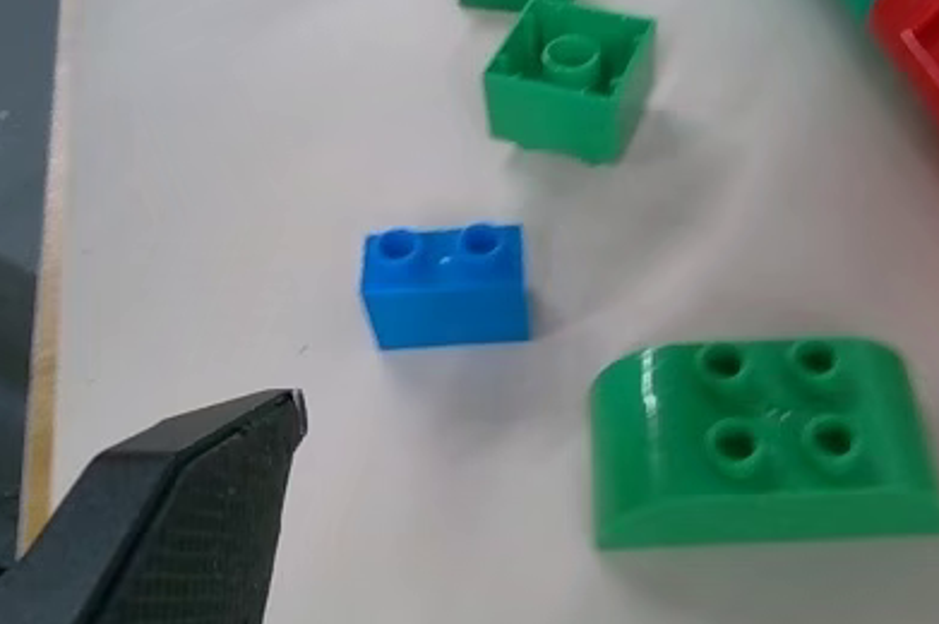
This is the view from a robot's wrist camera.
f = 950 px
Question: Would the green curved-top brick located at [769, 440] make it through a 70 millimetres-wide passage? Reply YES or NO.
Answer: YES

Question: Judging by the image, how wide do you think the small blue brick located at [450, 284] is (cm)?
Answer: 3.2 centimetres

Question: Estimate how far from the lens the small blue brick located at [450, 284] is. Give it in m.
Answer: 0.185 metres

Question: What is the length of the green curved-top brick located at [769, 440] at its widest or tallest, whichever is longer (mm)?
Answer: 59 millimetres

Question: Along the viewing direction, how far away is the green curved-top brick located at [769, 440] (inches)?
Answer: 6.4 inches

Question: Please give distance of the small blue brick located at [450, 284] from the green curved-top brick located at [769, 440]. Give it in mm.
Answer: 68 millimetres

